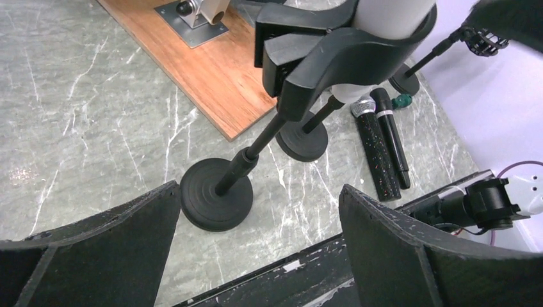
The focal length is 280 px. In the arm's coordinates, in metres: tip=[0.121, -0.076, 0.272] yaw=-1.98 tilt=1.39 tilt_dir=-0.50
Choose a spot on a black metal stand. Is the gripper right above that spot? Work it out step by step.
Black metal stand: at (302, 137)
Spot straight below the gripper: (180, 251)
Gap right in the picture ≈ 0.182 m
Gap up in the picture ≈ 0.211 m
Picture right, in the arm's axes = (cos(yaw), sin(yaw)) = (cos(-1.98), sin(-1.98)) = (-0.398, -0.917)
Picture up, in the arm's axes = (-sin(yaw), cos(yaw)) = (0.917, -0.398)
Move = gap right · picture right + gap up · picture up = 0.182 · (-0.398, -0.917) + 0.211 · (0.917, -0.398) = (0.121, -0.251) m
Goal = tip + move = (0.121, -0.076) + (0.121, -0.251) = (0.242, -0.327) m
Length of the move = √(0.121² + (-0.251)²) = 0.279 m
Lined up (within 0.02 m)? 0.279 ≥ 0.02, so no
